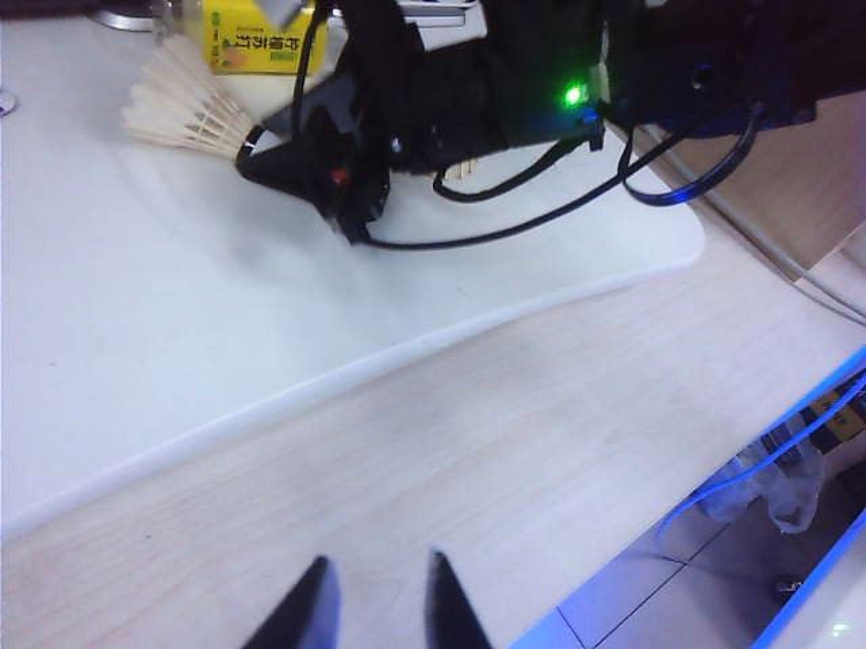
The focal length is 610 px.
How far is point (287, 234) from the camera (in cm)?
36.2
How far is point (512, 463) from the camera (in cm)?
38.7
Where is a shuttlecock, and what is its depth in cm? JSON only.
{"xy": [181, 107], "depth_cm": 35.7}
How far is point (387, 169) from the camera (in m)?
0.327
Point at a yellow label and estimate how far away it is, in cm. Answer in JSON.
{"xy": [238, 43], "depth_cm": 40.7}
